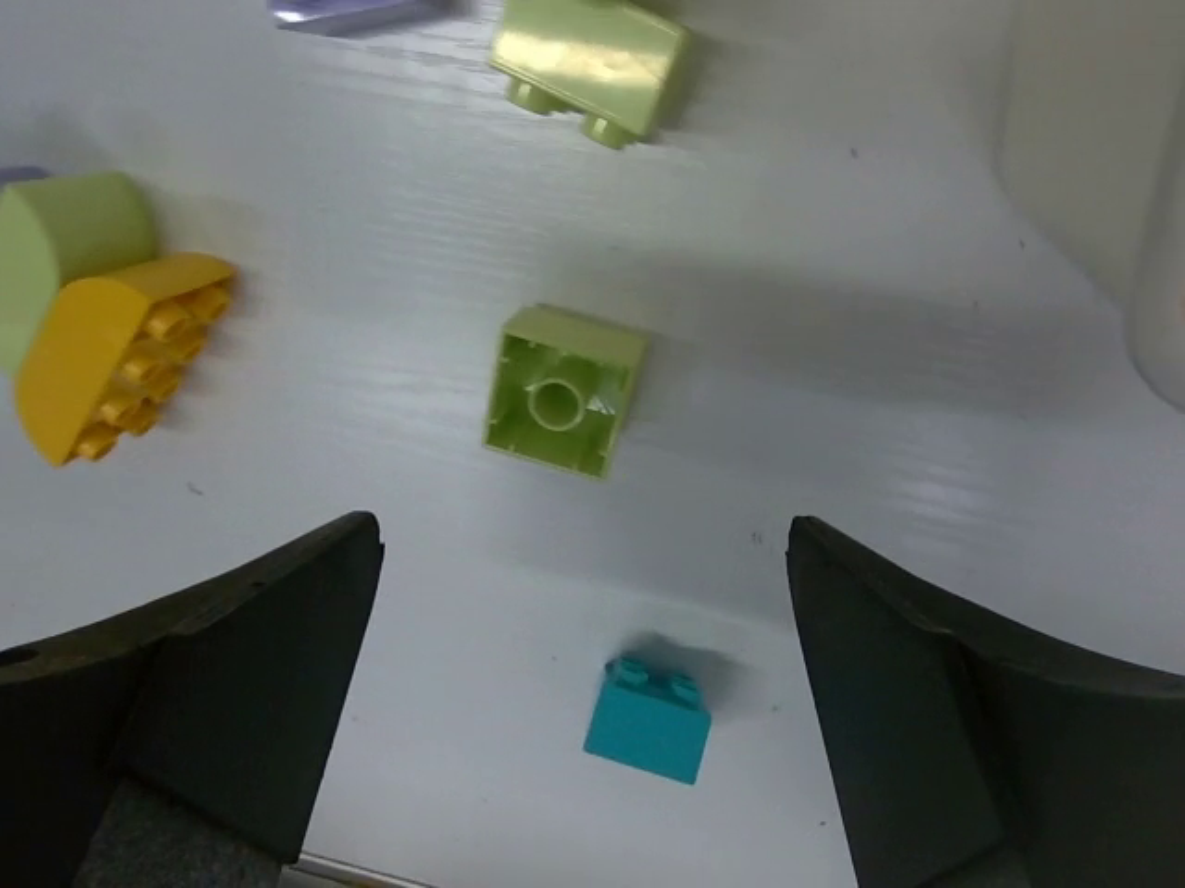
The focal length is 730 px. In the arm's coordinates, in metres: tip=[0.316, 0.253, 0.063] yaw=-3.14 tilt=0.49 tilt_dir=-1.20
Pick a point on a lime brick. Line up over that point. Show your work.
Lime brick: at (565, 389)
Going straight down, the gripper lands at: (606, 475)
Offset right in the image ~ -0.011 m
Offset up in the image ~ 0.019 m
Image right, in the arm's axes = (cos(yaw), sin(yaw)) = (cos(-3.14), sin(-3.14)) = (-1.000, -0.002)
Image up, in the arm's axes = (-sin(yaw), cos(yaw)) = (0.002, -1.000)
Move = offset right * image right + offset up * image up = -0.011 * (-1.000, -0.002) + 0.019 * (0.002, -1.000) = (0.011, -0.019) m
Goal = tip + move = (0.316, 0.253) + (0.011, -0.019) = (0.327, 0.234) m
Distance to move = sqrt(0.011**2 + (-0.019)**2) = 0.022 m
Lined up to begin with (within 0.02 m)? 0.022 >= 0.02, so no
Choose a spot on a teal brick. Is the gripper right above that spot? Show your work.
Teal brick: at (648, 724)
Going straight down, the gripper lands at: (606, 475)
Offset right in the image ~ 0.012 m
Offset up in the image ~ -0.072 m
Image right, in the arm's axes = (cos(yaw), sin(yaw)) = (cos(-3.14), sin(-3.14)) = (-1.000, -0.002)
Image up, in the arm's axes = (-sin(yaw), cos(yaw)) = (0.002, -1.000)
Move = offset right * image right + offset up * image up = 0.012 * (-1.000, -0.002) + (-0.072) * (0.002, -1.000) = (-0.012, 0.072) m
Goal = tip + move = (0.316, 0.253) + (-0.012, 0.072) = (0.304, 0.325) m
Distance to move = sqrt((-0.012)**2 + 0.072**2) = 0.073 m
Lined up (within 0.02 m)? 0.073 >= 0.02, so no
